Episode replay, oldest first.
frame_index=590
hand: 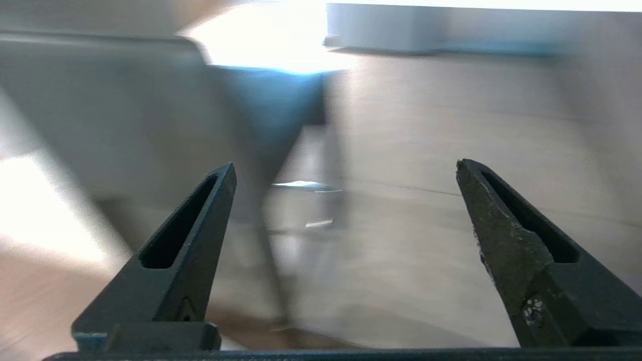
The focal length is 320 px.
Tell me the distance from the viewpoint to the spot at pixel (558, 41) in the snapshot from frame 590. Seen from the camera, the spot at pixel (558, 41) in the snapshot from frame 590 lies at a depth of 1.71 meters.
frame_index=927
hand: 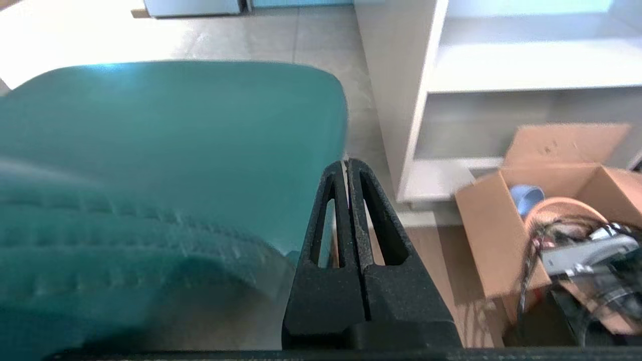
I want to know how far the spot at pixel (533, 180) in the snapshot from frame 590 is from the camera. The photo places the spot at pixel (533, 180) in the snapshot from frame 590 at a depth of 1.18 meters.
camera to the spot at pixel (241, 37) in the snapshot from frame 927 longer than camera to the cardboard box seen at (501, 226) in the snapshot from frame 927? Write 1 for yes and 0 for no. 1
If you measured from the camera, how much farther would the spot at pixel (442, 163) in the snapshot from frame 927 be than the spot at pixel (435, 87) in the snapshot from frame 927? The extra depth of the spot at pixel (442, 163) in the snapshot from frame 927 over the spot at pixel (435, 87) in the snapshot from frame 927 is 0.34 meters.
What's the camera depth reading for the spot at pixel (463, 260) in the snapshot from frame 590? The distance from the camera to the spot at pixel (463, 260) in the snapshot from frame 590 is 0.98 meters.
